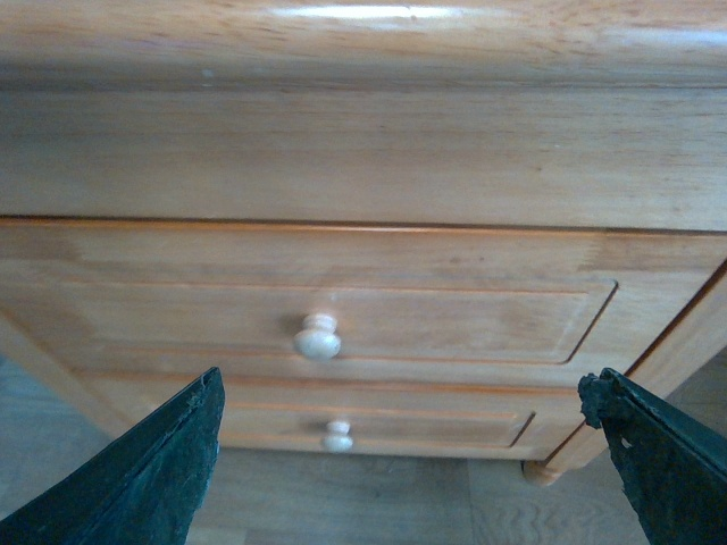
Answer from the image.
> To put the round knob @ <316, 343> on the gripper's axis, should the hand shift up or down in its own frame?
down
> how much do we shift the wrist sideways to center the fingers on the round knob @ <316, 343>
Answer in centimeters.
left by 3.3 cm
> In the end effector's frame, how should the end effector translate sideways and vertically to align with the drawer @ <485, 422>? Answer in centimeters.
right by 8.4 cm, down by 19.8 cm
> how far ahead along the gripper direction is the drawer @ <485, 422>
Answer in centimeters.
16.6 cm
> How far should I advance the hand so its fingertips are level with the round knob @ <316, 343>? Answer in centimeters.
10.8 cm
